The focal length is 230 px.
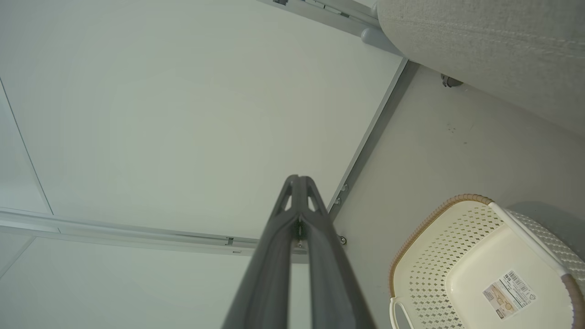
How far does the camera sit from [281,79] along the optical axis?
70.2 cm

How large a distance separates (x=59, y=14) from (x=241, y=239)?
100.6cm

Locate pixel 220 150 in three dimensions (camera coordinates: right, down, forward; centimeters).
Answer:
(-26.1, -4.8, 81.8)

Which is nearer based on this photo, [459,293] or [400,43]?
[400,43]

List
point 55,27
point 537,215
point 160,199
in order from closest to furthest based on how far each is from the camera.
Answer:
point 537,215, point 55,27, point 160,199

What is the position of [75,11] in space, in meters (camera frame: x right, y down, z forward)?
(-0.561, -0.397, 0.545)

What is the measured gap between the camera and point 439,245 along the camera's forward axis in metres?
0.450

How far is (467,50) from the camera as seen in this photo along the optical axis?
0.742 feet

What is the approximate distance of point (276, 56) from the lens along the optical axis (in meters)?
0.665

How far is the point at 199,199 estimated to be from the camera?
93.1cm

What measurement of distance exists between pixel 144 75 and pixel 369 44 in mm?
674

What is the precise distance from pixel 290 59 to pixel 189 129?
40.7cm

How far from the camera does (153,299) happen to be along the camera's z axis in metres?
0.752

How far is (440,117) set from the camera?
0.614 metres

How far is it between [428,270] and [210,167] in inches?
29.38

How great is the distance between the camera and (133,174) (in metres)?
0.829

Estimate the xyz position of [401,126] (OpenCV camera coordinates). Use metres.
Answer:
(0.375, -0.127, 0.762)

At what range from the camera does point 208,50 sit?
0.637 metres

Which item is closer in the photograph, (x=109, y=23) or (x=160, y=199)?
(x=109, y=23)

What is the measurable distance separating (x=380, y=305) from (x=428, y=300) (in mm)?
291

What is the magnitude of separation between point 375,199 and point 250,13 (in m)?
0.722

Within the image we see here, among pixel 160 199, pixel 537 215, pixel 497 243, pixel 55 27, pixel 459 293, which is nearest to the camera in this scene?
pixel 537 215

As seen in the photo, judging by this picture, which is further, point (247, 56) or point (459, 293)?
point (247, 56)
